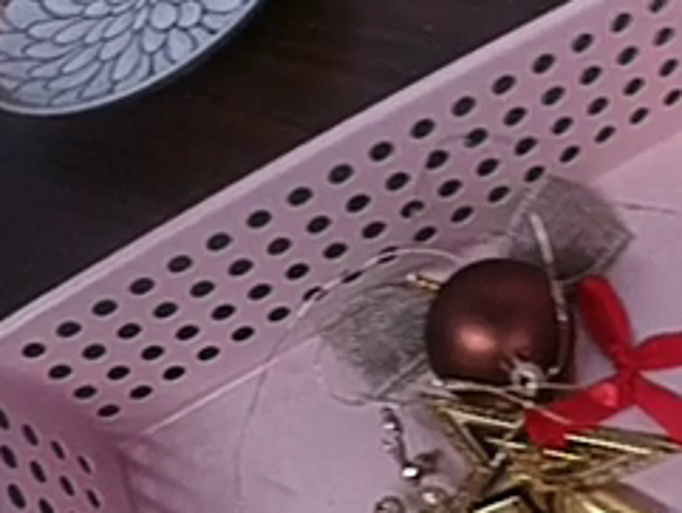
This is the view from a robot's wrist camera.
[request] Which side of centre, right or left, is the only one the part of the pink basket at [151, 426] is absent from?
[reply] right
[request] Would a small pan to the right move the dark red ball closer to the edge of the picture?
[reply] no
